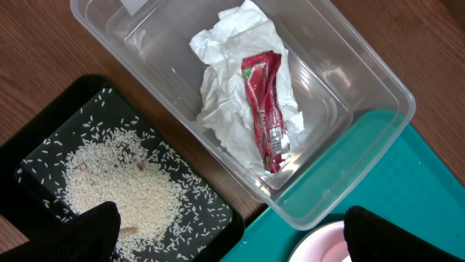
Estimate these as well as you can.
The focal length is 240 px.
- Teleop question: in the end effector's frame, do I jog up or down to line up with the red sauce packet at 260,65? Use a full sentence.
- To aim directly at the red sauce packet at 260,65, the end effector must shift, in its own frame, up.
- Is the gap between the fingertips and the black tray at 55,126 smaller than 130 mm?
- No.
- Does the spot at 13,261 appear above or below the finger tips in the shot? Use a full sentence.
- In the shot, the spot at 13,261 is below the finger tips.
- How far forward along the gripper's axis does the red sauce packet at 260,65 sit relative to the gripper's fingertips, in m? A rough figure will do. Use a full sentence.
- Counting only the direction the gripper points, the red sauce packet at 260,65 is ahead of the jaw tips by 0.21 m.
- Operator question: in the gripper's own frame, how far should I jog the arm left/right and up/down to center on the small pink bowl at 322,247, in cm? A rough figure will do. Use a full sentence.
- In the end effector's frame, pointing the fingers straight at the small pink bowl at 322,247 calls for a shift of 13 cm to the right and 22 cm down.
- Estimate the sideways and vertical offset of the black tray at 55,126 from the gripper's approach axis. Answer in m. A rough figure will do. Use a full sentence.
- The sideways and vertical offset from the gripper's axis to the black tray at 55,126 is 0.23 m to the left and 0.05 m down.
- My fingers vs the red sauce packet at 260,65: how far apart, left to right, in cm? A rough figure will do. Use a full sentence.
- Compared with the fingertips, the red sauce packet at 260,65 sits off to the side by 3 cm to the right.
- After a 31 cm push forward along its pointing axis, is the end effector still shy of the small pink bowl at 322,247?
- No.
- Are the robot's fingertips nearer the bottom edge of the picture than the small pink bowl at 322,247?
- No.
